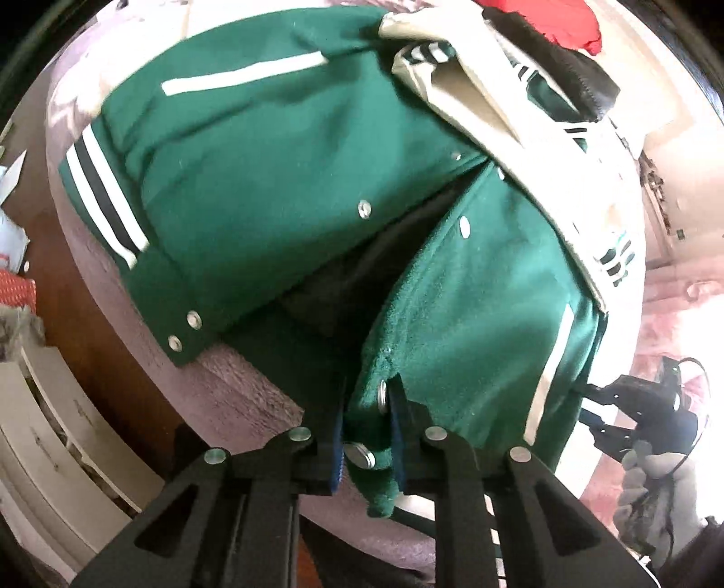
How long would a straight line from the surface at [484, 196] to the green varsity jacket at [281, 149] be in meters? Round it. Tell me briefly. Around 0.13 m.
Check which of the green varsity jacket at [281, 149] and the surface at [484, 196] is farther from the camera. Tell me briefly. Farther: the surface at [484, 196]
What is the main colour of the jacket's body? Green
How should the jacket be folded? Lay it flat and smooth it first
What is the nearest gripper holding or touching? The jacket's front edge, near the hem
